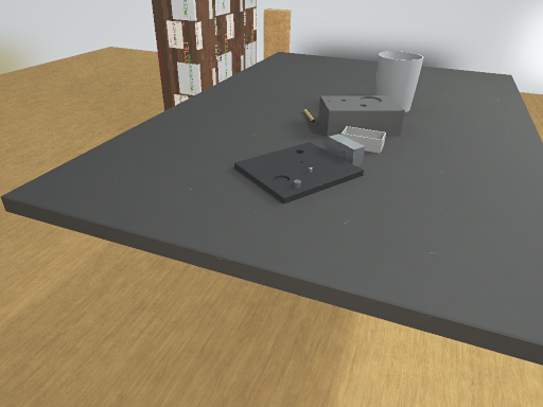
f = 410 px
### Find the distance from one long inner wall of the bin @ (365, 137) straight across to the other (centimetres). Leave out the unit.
4.0

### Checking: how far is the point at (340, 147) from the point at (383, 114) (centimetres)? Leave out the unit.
16.2

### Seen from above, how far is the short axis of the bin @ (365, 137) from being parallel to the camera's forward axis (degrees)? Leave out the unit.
22

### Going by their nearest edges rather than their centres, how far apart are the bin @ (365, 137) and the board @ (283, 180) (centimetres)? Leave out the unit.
5.5

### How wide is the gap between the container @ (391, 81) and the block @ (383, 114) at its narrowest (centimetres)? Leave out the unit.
5.3

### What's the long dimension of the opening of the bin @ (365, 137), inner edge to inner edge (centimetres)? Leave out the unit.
7.6

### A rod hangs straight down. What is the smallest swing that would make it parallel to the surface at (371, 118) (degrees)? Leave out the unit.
0

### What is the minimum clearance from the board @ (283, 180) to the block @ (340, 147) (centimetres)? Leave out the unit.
0.6

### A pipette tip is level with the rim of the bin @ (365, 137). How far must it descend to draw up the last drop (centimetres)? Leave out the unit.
2.5

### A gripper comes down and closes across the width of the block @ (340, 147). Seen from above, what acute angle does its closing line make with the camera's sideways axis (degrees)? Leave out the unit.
34

